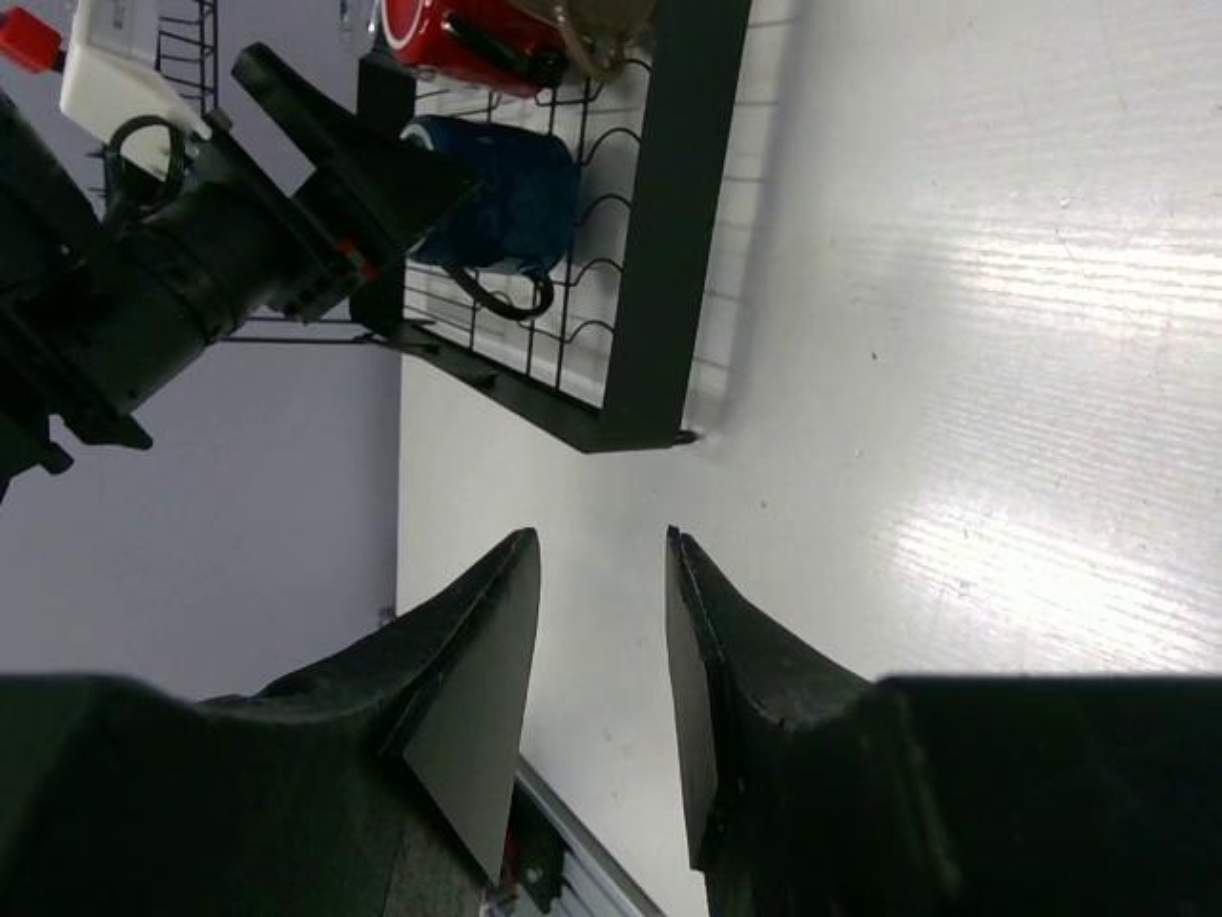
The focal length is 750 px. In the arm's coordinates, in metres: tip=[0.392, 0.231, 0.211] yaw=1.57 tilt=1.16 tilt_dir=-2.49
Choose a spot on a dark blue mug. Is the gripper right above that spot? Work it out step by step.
Dark blue mug: pixel (516, 228)
Spot straight below the gripper: (1061, 487)
Gap right in the image ≈ -0.259 m
Gap up in the image ≈ 0.127 m
Image right, in the arm's axes = (cos(yaw), sin(yaw)) = (cos(1.57), sin(1.57)) = (0.001, 1.000)
Image up, in the arm's axes = (-sin(yaw), cos(yaw)) = (-1.000, 0.001)
Move = gap right * image right + gap up * image up = -0.259 * (0.001, 1.000) + 0.127 * (-1.000, 0.001) = (-0.127, -0.259) m
New position = tip + move = (0.392, 0.231) + (-0.127, -0.259) = (0.265, -0.028) m
Length of the move = sqrt((-0.127)^2 + (-0.259)^2) = 0.288 m
Lined up (within 0.02 m)? 0.288 >= 0.02, so no
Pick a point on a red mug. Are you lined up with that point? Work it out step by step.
Red mug: pixel (485, 42)
Spot straight below the gripper: (1061, 487)
Gap right in the image ≈ -0.261 m
Gap up in the image ≈ 0.225 m
Image right, in the arm's axes = (cos(yaw), sin(yaw)) = (cos(1.57), sin(1.57)) = (0.001, 1.000)
Image up, in the arm's axes = (-sin(yaw), cos(yaw)) = (-1.000, 0.001)
Move = gap right * image right + gap up * image up = -0.261 * (0.001, 1.000) + 0.225 * (-1.000, 0.001) = (-0.225, -0.261) m
New position = tip + move = (0.392, 0.231) + (-0.225, -0.261) = (0.167, -0.030) m
Length of the move = sqrt((-0.225)^2 + (-0.261)^2) = 0.345 m
Lined up (within 0.02 m)? 0.345 >= 0.02, so no
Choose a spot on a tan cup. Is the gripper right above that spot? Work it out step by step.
Tan cup: pixel (600, 29)
Spot straight below the gripper: (1061, 487)
Gap right in the image ≈ -0.202 m
Gap up in the image ≈ 0.219 m
Image right, in the arm's axes = (cos(yaw), sin(yaw)) = (cos(1.57), sin(1.57)) = (0.001, 1.000)
Image up, in the arm's axes = (-sin(yaw), cos(yaw)) = (-1.000, 0.001)
Move = gap right * image right + gap up * image up = -0.202 * (0.001, 1.000) + 0.219 * (-1.000, 0.001) = (-0.219, -0.202) m
New position = tip + move = (0.392, 0.231) + (-0.219, -0.202) = (0.173, 0.029) m
Length of the move = sqrt((-0.219)^2 + (-0.202)^2) = 0.298 m
Lined up (within 0.02 m)? 0.298 >= 0.02, so no
